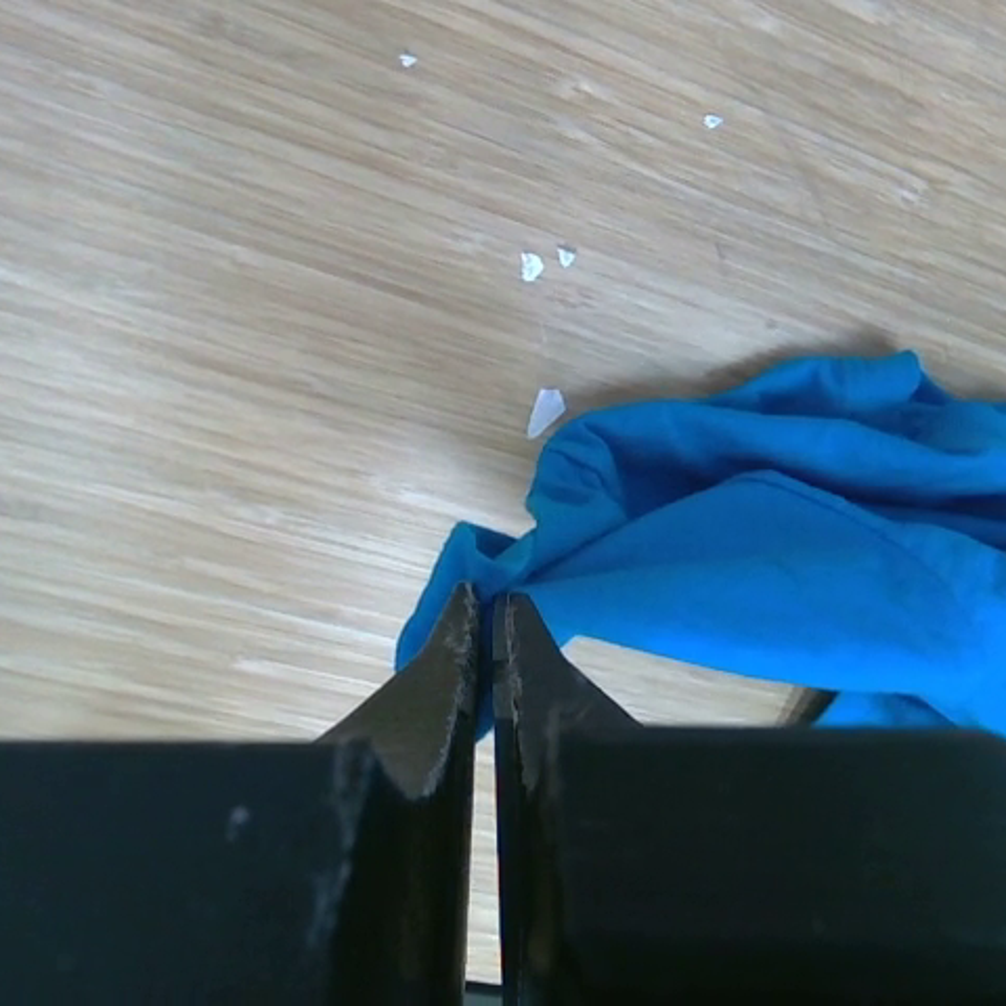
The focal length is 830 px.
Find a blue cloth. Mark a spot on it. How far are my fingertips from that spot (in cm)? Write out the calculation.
Where the fingertips would meet: at (492, 608), depth ≈ 14.9 cm
Blue cloth: at (860, 533), depth ≈ 22.7 cm
Ahead = object depth − fingertip depth = 22.7 − 14.9 = 7.8 cm
Right of the fingertips ≈ 10.0 cm
Down from the fingertips ≈ -1.1 cm
Distance = √(ahead² + right² + down²) = √(7.8² + 10.0² + (-1.1)²) = 12.7 cm
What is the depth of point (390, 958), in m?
0.05
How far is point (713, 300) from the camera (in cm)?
23.6
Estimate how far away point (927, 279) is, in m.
0.24
